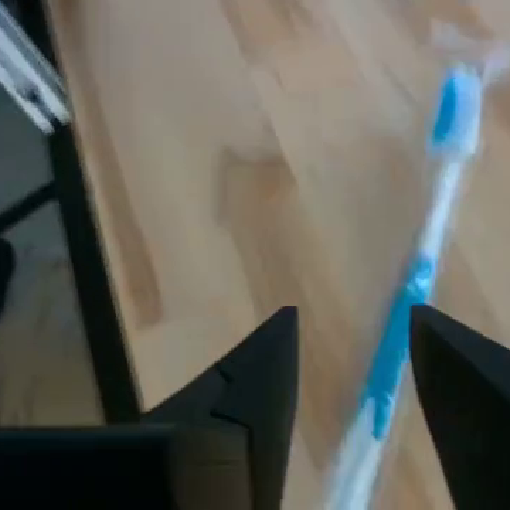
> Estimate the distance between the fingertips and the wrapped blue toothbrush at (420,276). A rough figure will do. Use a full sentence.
The distance from the fingertips to the wrapped blue toothbrush at (420,276) is 51 millimeters.
